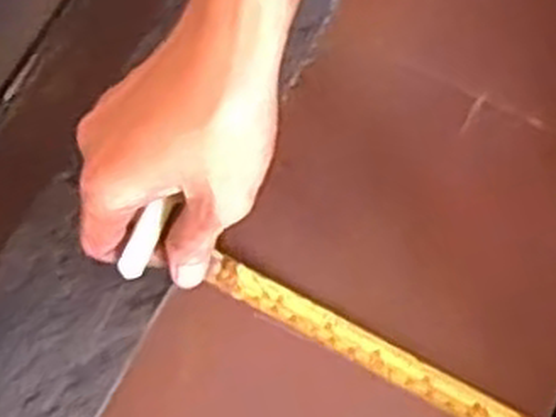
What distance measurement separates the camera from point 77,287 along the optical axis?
144.4 centimetres

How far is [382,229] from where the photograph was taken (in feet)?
1.55

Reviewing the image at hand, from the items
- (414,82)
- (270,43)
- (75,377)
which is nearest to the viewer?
(270,43)

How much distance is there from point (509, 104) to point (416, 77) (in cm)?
5.0

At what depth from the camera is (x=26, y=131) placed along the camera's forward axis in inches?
42.70

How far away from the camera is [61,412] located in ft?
4.49

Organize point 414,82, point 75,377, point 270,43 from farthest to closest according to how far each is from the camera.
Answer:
1. point 75,377
2. point 414,82
3. point 270,43

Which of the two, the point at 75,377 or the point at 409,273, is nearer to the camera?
the point at 409,273

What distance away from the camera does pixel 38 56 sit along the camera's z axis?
1.08 meters

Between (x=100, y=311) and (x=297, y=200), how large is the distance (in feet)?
3.31

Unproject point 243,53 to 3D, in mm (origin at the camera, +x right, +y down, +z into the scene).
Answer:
(-13, -58, 369)

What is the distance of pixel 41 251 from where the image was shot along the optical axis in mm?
1455

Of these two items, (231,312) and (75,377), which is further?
(75,377)

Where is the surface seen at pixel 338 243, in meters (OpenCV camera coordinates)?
(0.029, 0.017, 0.468)

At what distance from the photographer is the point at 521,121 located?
495mm

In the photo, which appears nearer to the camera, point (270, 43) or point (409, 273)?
point (270, 43)

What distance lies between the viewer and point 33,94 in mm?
1084

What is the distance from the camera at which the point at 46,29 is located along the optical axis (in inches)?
42.29

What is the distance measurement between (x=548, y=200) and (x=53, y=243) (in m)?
1.08

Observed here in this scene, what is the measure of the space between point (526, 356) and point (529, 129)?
0.12 m

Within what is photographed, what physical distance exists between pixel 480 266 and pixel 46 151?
73.7 centimetres

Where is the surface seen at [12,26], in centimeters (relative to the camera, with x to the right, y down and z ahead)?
(-27.2, -18.7, 101.8)

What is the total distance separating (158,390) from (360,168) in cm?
14.4
